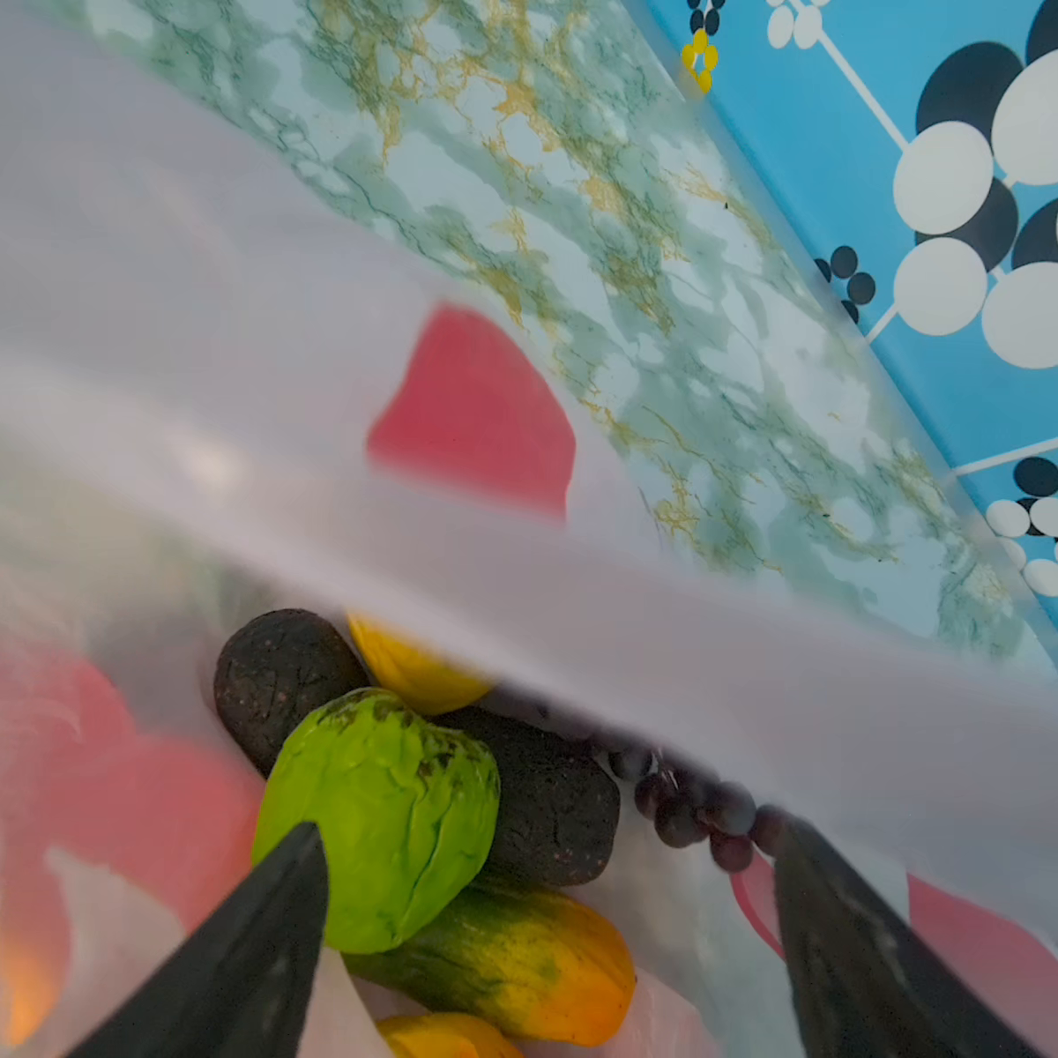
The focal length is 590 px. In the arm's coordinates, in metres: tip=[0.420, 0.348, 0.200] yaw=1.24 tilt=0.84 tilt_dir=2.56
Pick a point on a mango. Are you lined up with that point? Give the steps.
Mango: at (509, 963)
Where the gripper would land if it went straight down: (453, 801)
Offset right in the picture ≈ 0.025 m
Offset up in the picture ≈ -0.049 m
Picture right, in the arm's axes = (cos(yaw), sin(yaw)) = (cos(1.24), sin(1.24)) = (0.325, 0.946)
Picture up, in the arm's axes = (-sin(yaw), cos(yaw)) = (-0.946, 0.325)
Move = offset right × picture right + offset up × picture up = 0.025 × (0.325, 0.946) + (-0.049) × (-0.946, 0.325) = (0.054, 0.008) m
Target = tip + move = (0.420, 0.348) + (0.054, 0.008) = (0.474, 0.356) m
Distance to move = √(0.054² + 0.008²) = 0.055 m
Lined up (within 0.02 m)? 0.055 ≥ 0.02, so no
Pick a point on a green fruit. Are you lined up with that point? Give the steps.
Green fruit: at (381, 817)
Where the gripper would land if it went straight down: (453, 801)
Offset right in the picture ≈ -0.022 m
Offset up in the picture ≈ -0.004 m
Picture right, in the arm's axes = (cos(yaw), sin(yaw)) = (cos(1.24), sin(1.24)) = (0.325, 0.946)
Picture up, in the arm's axes = (-sin(yaw), cos(yaw)) = (-0.946, 0.325)
Move = offset right × picture right + offset up × picture up = -0.022 × (0.325, 0.946) + (-0.004) × (-0.946, 0.325) = (-0.003, -0.022) m
Target = tip + move = (0.420, 0.348) + (-0.003, -0.022) = (0.417, 0.326) m
Distance to move = √((-0.003)² + (-0.022)²) = 0.022 m
Lined up (within 0.02 m)? 0.022 ≥ 0.02, so no
